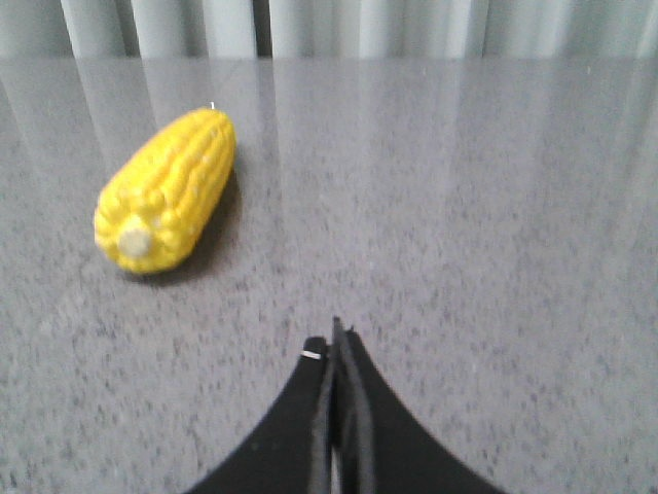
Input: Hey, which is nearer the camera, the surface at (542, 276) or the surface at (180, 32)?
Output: surface at (542, 276)
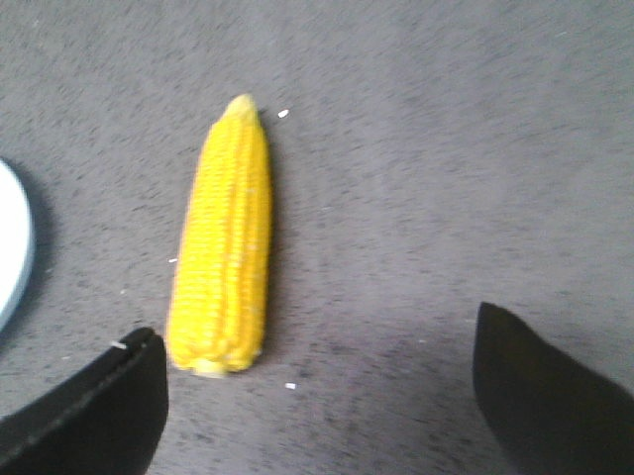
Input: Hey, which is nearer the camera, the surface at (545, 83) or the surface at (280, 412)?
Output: surface at (280, 412)
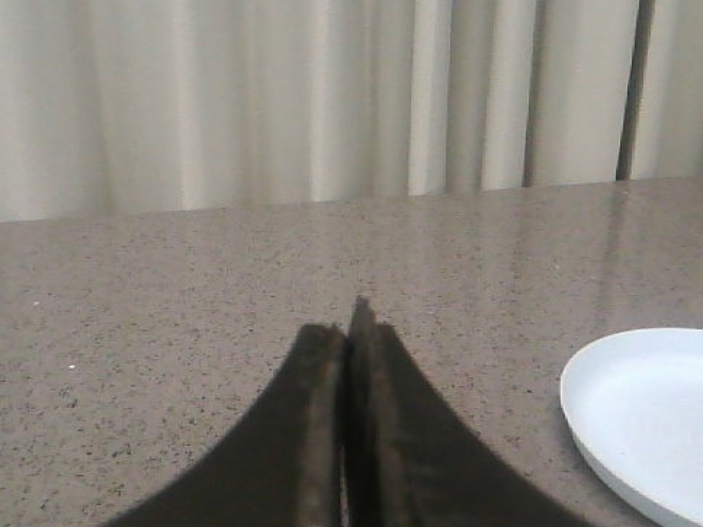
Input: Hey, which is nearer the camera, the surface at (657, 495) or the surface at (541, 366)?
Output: surface at (657, 495)
